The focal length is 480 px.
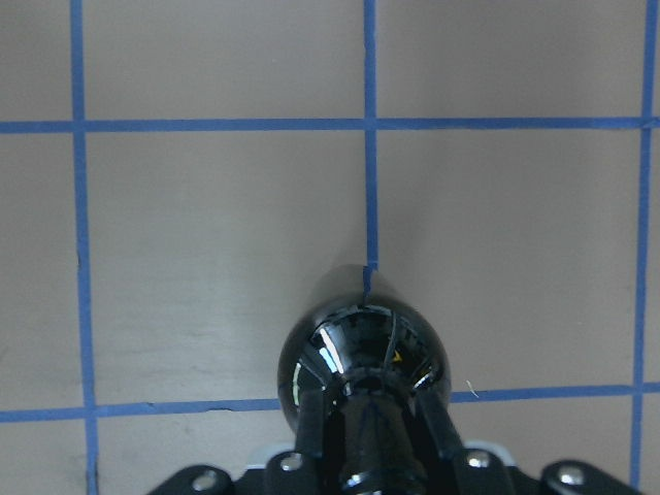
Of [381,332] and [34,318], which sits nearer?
[381,332]

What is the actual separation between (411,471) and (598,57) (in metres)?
0.43

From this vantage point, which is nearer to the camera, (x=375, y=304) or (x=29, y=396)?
(x=375, y=304)

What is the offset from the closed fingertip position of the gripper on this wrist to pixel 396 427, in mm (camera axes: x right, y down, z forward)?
(5, -9, -29)

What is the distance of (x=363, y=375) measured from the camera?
0.540ft

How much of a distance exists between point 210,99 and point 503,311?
0.31m

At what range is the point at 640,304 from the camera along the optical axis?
1.399 feet

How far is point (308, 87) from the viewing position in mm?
399

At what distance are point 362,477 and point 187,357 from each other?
1.072 feet

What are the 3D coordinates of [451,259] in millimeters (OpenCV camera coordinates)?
(101, 11, 414)

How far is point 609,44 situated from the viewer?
41.2 cm

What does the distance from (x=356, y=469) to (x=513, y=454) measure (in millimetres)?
375

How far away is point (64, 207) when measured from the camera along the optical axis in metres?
0.39

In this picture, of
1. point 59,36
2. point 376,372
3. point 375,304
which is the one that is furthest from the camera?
point 59,36

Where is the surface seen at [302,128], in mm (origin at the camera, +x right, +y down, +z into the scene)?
(-27, -99, 401)

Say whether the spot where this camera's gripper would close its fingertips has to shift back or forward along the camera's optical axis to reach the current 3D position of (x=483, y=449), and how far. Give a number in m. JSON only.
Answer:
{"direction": "back", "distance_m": 0.044}

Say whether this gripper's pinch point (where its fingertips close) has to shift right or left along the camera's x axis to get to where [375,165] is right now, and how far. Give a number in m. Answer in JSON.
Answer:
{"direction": "right", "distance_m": 0.023}

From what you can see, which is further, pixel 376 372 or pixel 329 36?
pixel 329 36

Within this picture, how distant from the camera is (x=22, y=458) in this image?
40.2 cm

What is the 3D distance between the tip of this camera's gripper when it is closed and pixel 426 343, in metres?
0.04

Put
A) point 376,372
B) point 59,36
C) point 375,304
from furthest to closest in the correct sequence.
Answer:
point 59,36 > point 375,304 > point 376,372

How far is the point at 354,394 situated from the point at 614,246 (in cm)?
36.5

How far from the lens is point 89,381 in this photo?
0.40 meters

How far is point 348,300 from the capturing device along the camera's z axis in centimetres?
19.9

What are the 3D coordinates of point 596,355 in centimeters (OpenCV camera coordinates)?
(23.5, 9.7, 42.6)

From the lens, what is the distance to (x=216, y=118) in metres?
0.40

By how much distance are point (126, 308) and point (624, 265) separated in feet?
1.43
